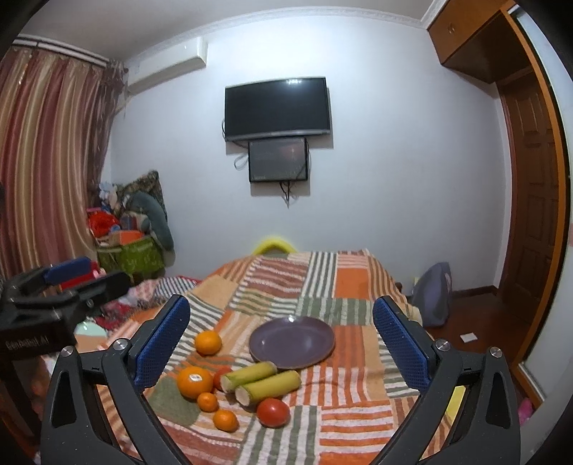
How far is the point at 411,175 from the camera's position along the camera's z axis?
52.62 inches

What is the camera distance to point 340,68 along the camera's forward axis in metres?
1.239

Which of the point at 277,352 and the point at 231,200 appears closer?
the point at 277,352

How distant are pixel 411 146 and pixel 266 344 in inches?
61.52

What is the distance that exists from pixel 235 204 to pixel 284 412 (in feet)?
4.791

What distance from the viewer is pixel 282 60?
1.289 metres

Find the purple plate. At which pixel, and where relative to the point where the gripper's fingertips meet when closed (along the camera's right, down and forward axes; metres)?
(292,343), offset (0.026, 0.208, 0.336)

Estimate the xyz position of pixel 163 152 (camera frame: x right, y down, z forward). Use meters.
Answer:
(-0.980, -0.710, 1.583)

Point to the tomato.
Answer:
(273, 412)

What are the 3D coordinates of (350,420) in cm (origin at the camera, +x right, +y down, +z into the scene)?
(10.7, 27.8, 23.6)

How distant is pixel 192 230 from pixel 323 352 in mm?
1526

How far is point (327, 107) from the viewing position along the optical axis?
1.270m

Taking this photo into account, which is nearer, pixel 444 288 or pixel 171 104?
pixel 444 288

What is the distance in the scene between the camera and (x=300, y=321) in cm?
53.9

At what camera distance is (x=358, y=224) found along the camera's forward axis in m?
1.477

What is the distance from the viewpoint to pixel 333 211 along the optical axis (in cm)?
148.7

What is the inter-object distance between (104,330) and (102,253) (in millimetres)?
1015

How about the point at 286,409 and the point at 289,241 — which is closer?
the point at 286,409

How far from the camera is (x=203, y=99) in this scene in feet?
4.733
